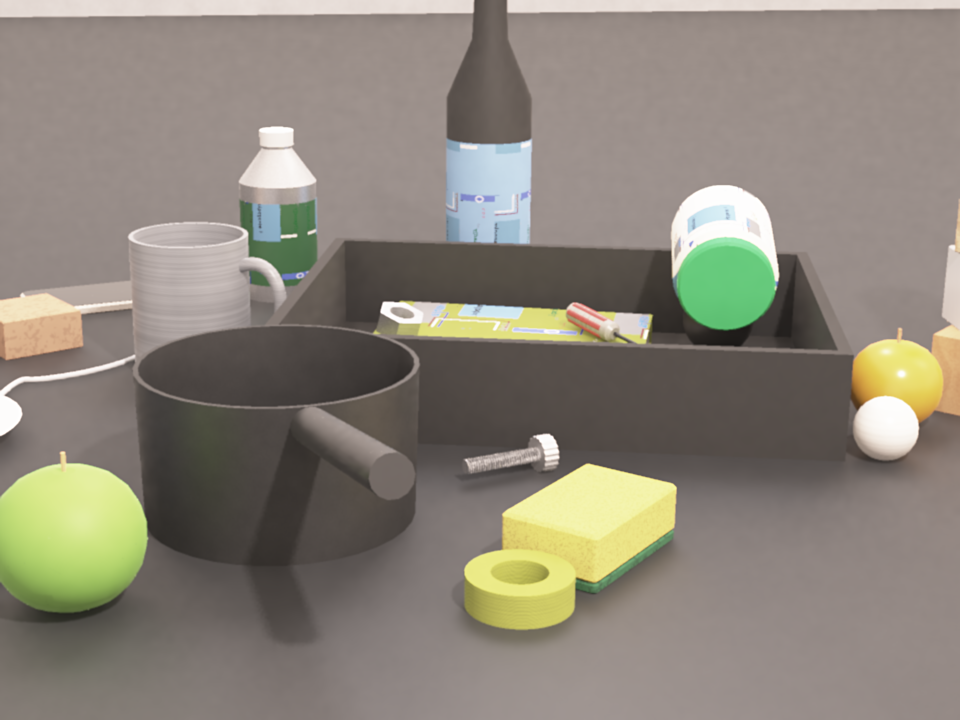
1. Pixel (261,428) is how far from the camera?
Looking through the camera, pixel (261,428) is about 0.88m away.
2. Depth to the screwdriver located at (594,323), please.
The screwdriver located at (594,323) has a depth from the camera of 1.25m.
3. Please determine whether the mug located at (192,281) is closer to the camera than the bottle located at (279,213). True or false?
true
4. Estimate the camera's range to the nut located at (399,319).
The nut located at (399,319) lies at roughly 1.23m from the camera.
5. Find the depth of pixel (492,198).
By my estimate, pixel (492,198) is 1.41m from the camera.
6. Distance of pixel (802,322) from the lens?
The depth of pixel (802,322) is 1.27m.
